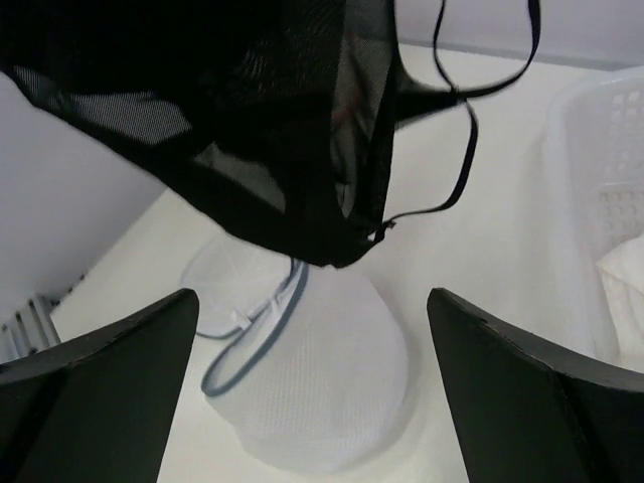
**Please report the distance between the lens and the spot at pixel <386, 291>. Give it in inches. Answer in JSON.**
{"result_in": 16.4}

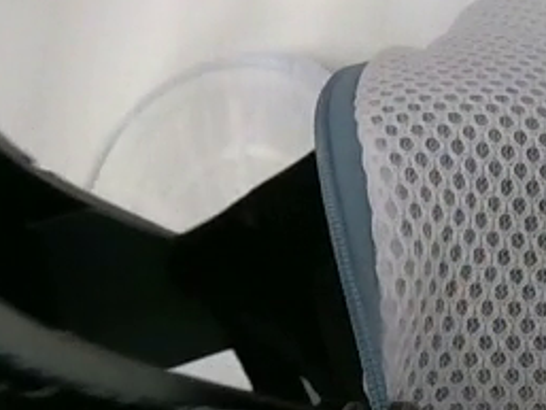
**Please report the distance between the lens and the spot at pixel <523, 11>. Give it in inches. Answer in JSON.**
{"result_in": 7.0}

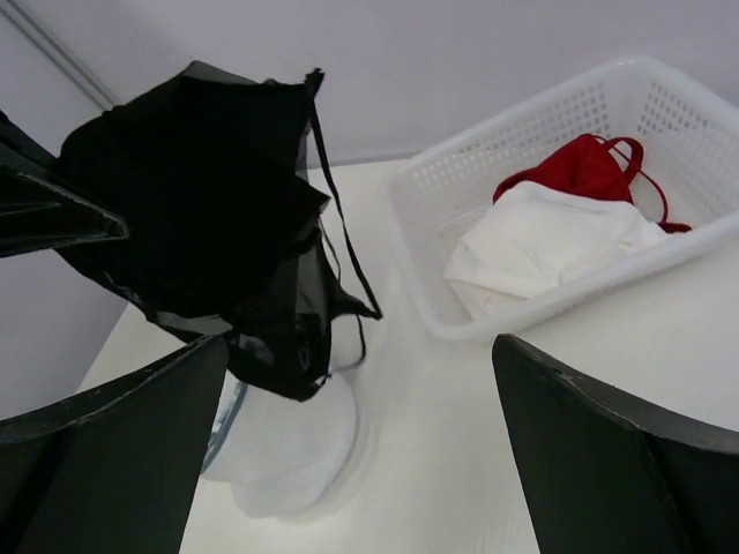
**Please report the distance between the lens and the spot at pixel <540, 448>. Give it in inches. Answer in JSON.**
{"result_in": 4.4}

